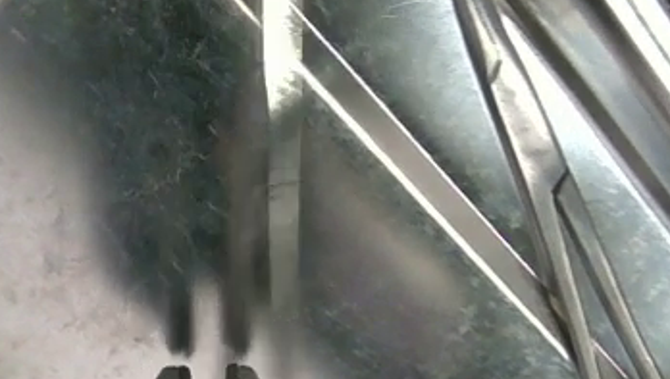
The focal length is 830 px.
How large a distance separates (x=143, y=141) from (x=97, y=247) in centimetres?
2.2

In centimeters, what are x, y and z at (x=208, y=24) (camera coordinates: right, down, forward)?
(-2.1, -2.6, 13.5)

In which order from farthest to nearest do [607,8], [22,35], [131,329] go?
[131,329]
[22,35]
[607,8]

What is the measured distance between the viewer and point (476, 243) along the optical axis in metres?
0.16

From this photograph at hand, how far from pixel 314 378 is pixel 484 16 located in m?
0.07

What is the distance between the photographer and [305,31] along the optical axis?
13.7 centimetres

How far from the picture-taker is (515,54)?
5.60 inches

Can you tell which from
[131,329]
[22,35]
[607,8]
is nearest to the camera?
[607,8]

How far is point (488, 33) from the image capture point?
0.14 m

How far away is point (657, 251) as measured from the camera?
6.37 inches

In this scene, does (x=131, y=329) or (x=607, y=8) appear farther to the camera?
(x=131, y=329)

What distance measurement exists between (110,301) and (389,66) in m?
0.07

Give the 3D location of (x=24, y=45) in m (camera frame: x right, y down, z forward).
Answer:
(-0.050, -0.023, 0.131)

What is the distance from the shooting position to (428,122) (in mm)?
146

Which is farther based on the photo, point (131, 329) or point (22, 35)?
point (131, 329)

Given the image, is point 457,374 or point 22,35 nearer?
point 22,35

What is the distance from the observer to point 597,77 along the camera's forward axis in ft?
0.47

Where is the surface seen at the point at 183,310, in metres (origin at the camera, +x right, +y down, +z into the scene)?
(-0.029, 0.023, 0.154)

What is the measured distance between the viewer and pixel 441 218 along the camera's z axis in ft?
0.51

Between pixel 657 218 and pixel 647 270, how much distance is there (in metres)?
0.01

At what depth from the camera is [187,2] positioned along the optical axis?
0.435 ft

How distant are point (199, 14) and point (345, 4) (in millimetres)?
23
